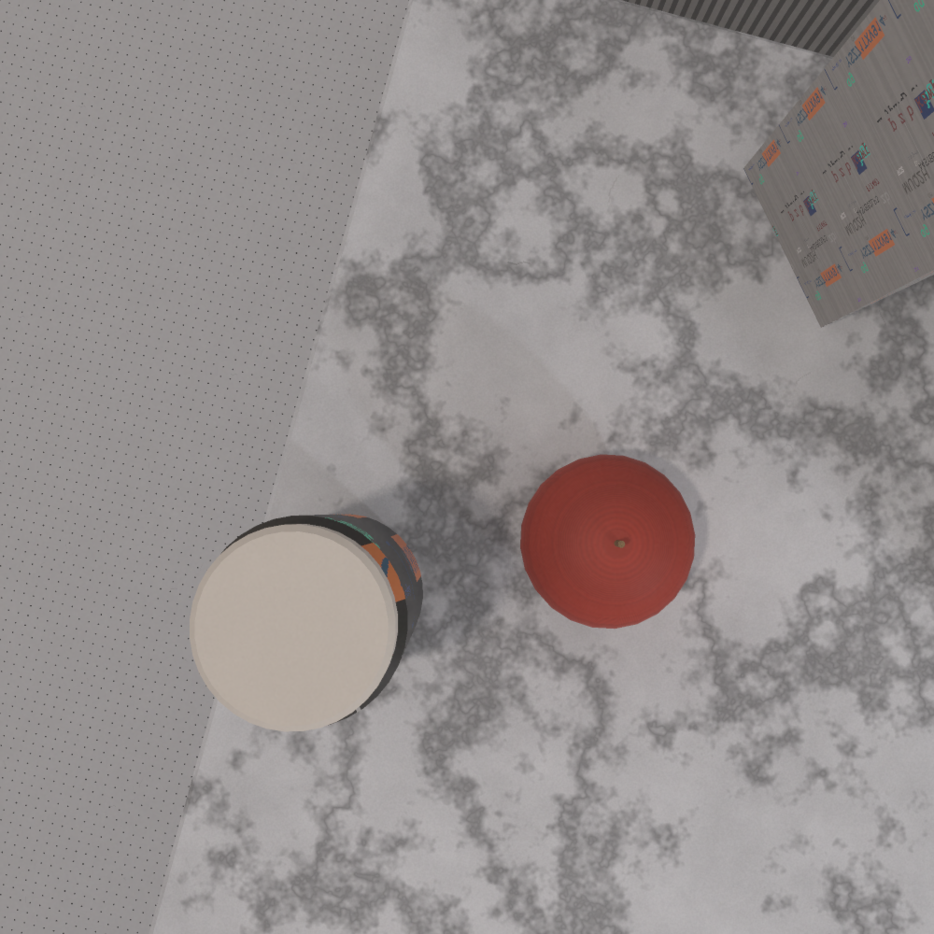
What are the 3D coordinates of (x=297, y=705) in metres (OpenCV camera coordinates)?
(-0.048, 0.068, 0.319)

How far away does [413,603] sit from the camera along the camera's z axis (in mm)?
376

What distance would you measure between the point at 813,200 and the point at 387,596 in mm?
228

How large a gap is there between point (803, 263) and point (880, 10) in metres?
0.15

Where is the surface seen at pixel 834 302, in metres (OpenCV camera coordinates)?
(0.146, -0.065, 0.443)

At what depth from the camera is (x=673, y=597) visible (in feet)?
1.39

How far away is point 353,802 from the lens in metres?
0.46

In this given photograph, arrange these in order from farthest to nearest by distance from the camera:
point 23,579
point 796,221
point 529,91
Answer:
point 23,579
point 529,91
point 796,221

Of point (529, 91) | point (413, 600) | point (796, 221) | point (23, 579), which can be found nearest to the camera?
point (413, 600)

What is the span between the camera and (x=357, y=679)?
0.32 metres

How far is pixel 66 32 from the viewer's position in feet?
3.84

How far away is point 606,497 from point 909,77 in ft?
0.55

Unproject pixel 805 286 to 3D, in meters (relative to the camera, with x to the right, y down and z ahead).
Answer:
(0.141, -0.075, 0.465)

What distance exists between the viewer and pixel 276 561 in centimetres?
32.1

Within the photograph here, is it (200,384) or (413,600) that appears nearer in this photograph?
(413,600)

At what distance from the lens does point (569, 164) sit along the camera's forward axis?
47.2cm

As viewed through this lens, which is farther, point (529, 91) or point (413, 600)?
point (529, 91)

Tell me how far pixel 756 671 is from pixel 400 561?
6.90 inches

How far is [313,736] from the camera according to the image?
1.520 feet

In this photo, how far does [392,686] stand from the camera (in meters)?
0.46

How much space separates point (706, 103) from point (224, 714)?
0.33 metres

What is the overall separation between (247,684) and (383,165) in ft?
0.80

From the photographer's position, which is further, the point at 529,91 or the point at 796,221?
the point at 529,91
